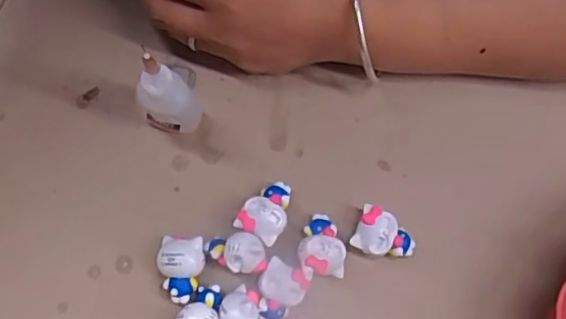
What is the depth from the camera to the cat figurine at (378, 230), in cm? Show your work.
Edges: (357, 224), (415, 247)
True size across the view ≈ 3.4 cm
Apparent size = sqrt((415 - 357)^2 + (247 - 224)^2) = 62 px
Focal length ≈ 600 px
Depth = focal length * true size / apparent size = 600 * 3.4 / 62 = 32.9 cm
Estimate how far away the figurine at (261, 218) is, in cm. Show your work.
Edges: (283, 182), (252, 233)
True size across the view ≈ 3.3 cm
Apparent size = sqrt((283 - 252)^2 + (233 - 182)^2) = 60 px
Depth = focal length * true size / apparent size = 600 * 3.3 / 60 = 33.0 cm
